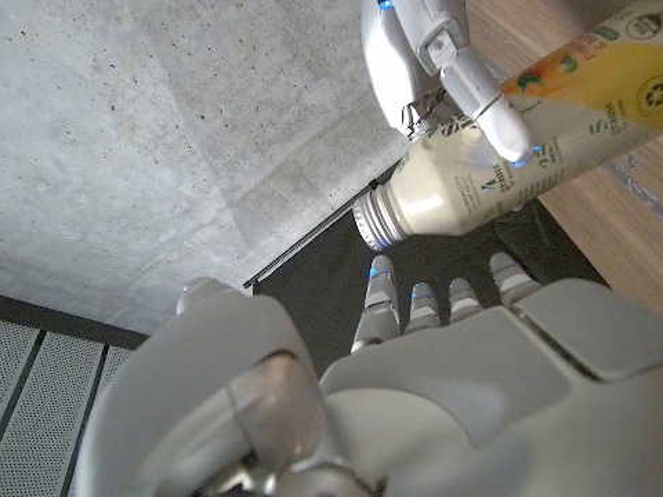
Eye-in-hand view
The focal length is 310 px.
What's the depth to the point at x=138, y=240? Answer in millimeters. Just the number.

1085

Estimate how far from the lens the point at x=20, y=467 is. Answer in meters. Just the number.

0.970

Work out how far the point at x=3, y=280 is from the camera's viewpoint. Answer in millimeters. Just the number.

1116

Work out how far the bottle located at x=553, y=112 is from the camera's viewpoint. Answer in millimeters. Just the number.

164

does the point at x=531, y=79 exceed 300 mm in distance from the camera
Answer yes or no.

No.

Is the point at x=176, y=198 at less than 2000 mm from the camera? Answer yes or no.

Yes.

